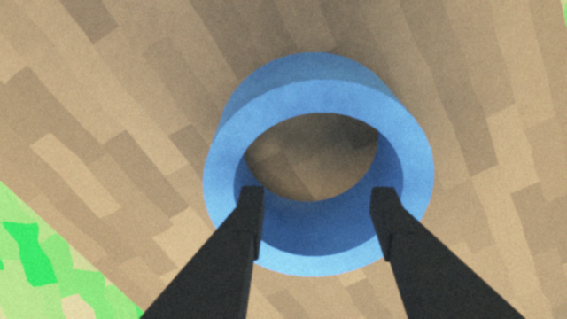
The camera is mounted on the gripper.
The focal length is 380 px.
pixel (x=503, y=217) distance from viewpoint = 9.4 inches
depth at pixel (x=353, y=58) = 7.5 inches
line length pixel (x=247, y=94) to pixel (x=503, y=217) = 7.2 inches
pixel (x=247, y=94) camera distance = 6.4 inches
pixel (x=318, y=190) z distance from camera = 8.9 inches
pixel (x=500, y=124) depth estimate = 8.2 inches
